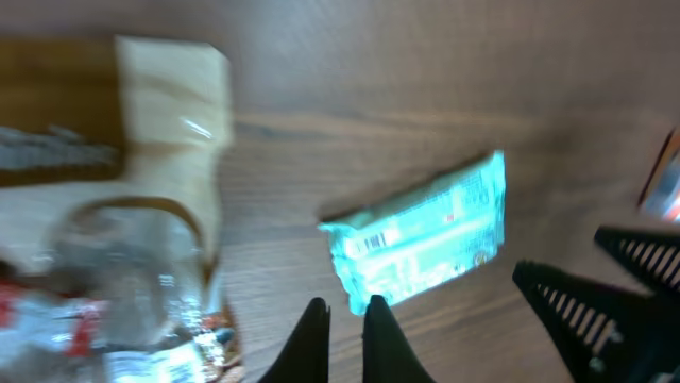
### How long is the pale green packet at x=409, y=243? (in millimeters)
126 mm

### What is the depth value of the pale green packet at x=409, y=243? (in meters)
0.231 m

